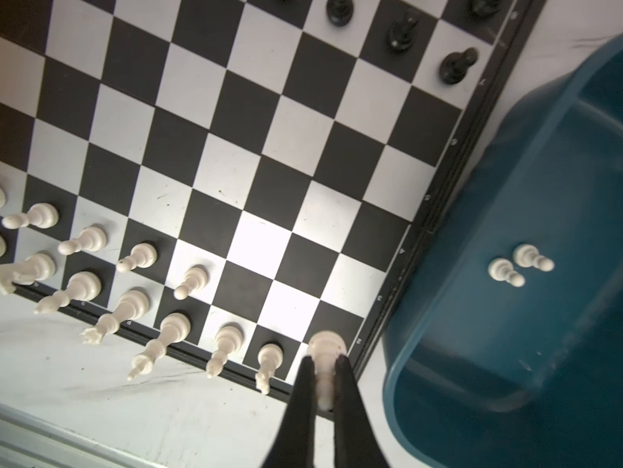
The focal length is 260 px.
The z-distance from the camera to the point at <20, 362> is 0.246 m.
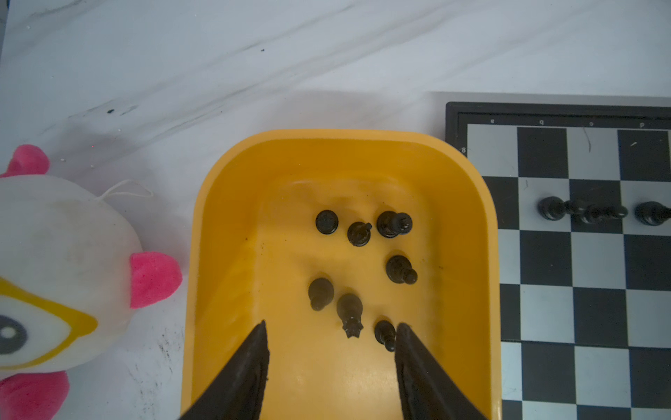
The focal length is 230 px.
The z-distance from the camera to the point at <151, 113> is 0.203 m.
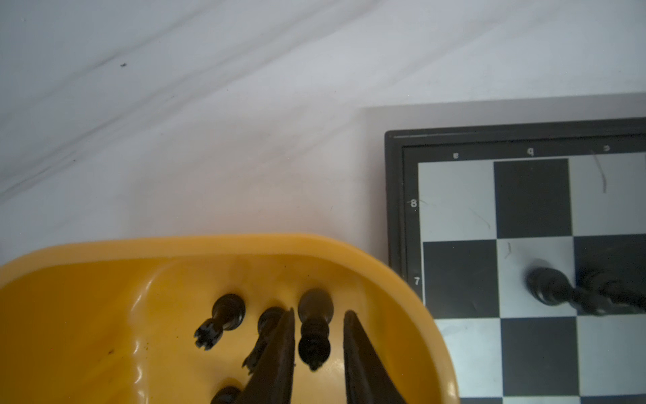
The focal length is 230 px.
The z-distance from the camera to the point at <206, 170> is 0.134 m.
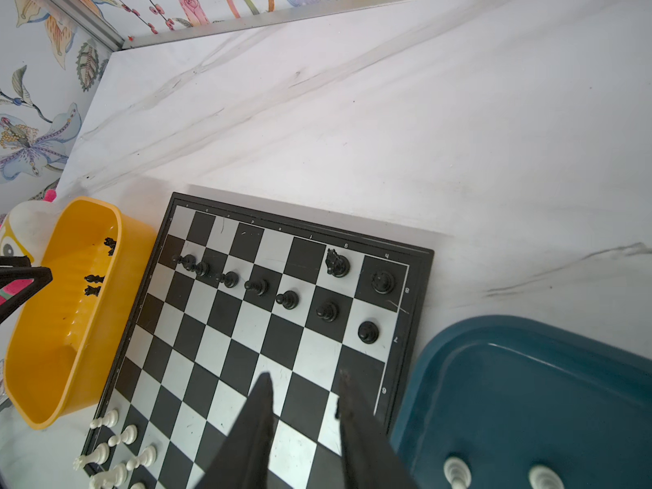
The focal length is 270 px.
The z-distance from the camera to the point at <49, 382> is 0.339 m.
